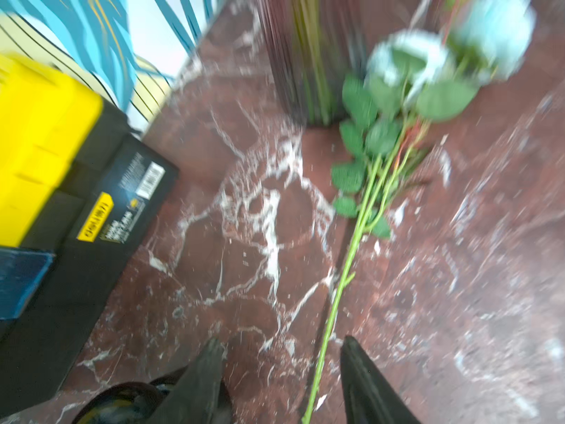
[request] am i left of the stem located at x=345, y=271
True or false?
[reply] true
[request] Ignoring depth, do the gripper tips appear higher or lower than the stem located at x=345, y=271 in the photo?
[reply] The gripper tips are lower in the photo.
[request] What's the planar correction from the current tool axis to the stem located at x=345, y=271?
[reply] You'd move 62 mm right and 62 mm down.
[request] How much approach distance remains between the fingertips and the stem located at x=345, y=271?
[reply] 115 mm along the approach axis.
